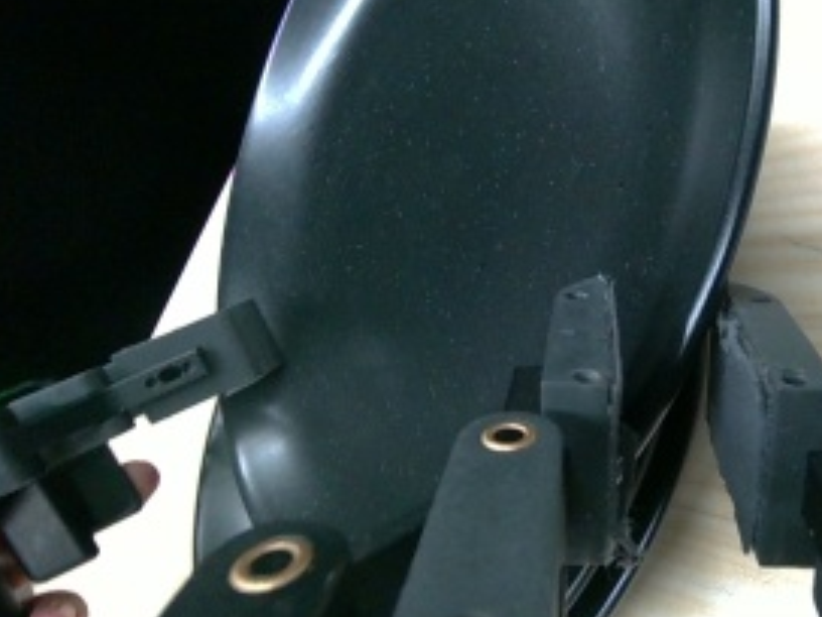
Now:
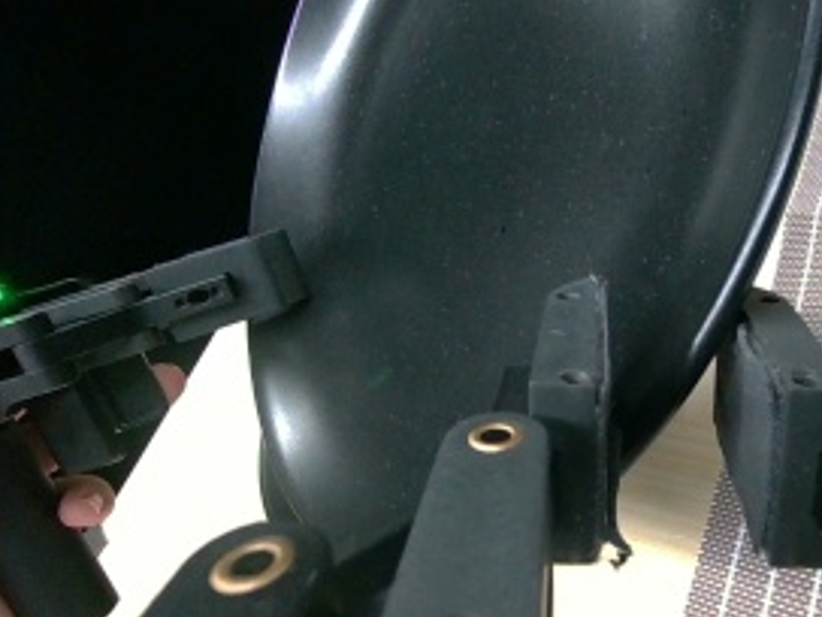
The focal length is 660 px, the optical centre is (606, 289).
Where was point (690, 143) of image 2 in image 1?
moved
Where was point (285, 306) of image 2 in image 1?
moved
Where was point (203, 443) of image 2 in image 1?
hidden
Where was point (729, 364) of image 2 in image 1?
on the gripper
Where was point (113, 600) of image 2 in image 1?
out of view
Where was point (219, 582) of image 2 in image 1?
on the gripper
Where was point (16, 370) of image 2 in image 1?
moved
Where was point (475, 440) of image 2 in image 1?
on the gripper
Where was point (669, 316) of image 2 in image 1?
on the gripper
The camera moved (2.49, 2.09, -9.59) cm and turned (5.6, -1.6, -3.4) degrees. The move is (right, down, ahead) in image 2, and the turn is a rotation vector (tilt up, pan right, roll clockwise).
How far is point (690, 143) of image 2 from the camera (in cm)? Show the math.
Same point in image 1: it moved, so can't triangulate
Depth by eye ≈ 12.0 cm
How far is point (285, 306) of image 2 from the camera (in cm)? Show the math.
Same point in image 1: it moved, so can't triangulate
Depth by eye ≈ 20.5 cm
